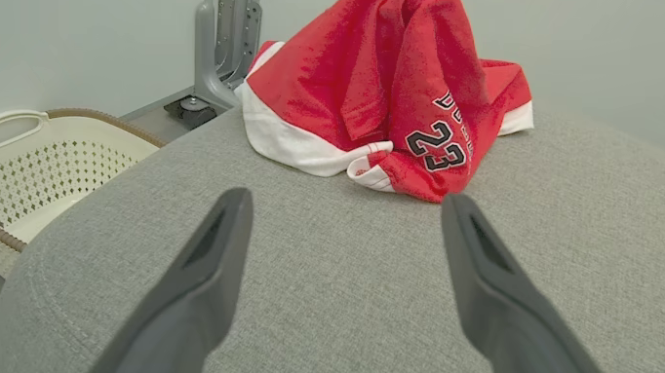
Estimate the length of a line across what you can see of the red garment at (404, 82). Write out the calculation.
True size ~ 14.5 cm
Edges: (300, 169), (471, 27)
Apparent size = sqrt((471 - 300)**2 + (169 - 27)**2) = 222 px
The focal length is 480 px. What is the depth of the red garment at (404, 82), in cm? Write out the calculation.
Depth = focal length * true size / apparent size = 480 * 14.5 / 222 = 31.4 cm
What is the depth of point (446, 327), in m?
0.243
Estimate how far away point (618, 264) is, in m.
0.297
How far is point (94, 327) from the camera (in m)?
0.229
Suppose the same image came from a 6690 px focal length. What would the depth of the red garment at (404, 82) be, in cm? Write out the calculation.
Depth = focal length * true size / apparent size = 6690 * 14.5 / 222 = 437.0 cm
